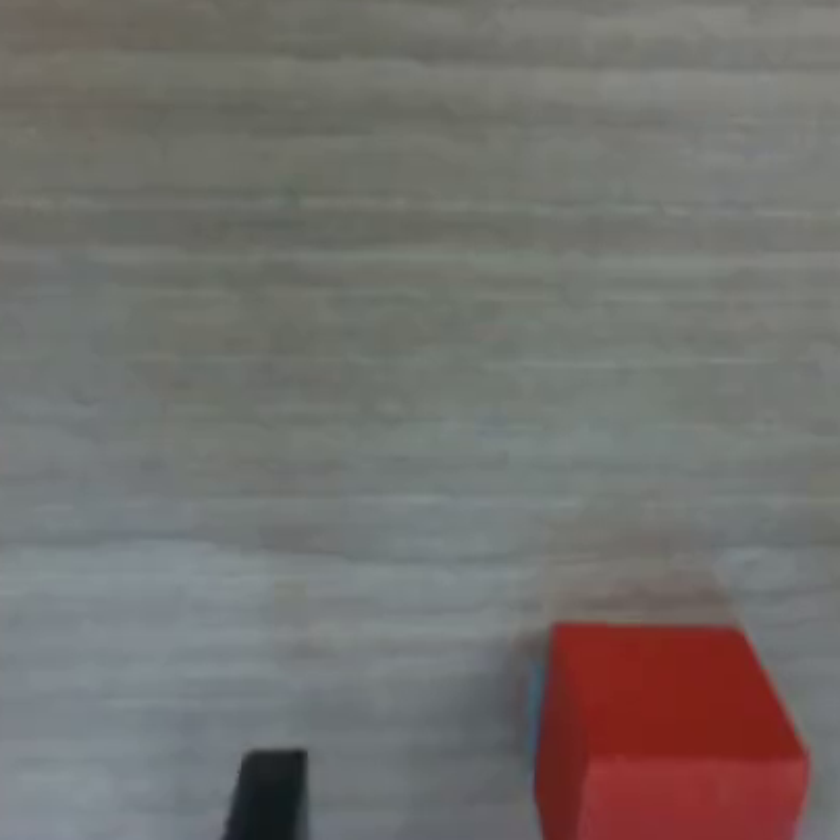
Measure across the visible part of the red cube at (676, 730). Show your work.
True size ~ 3.2 cm
Endpoints: (539, 730), (795, 730)
Apparent size = 795 - 539 = 256 px
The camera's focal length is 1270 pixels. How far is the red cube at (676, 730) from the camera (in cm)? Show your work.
Distance from the camera = focal length * true size / apparent size = 1270 * 3.2 / 256 = 15.9 cm
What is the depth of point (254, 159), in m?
0.141
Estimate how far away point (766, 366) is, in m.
0.153
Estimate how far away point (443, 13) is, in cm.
13.6
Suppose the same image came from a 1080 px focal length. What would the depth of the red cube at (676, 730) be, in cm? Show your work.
Distance from the camera = focal length * true size / apparent size = 1080 * 3.2 / 256 = 13.5 cm
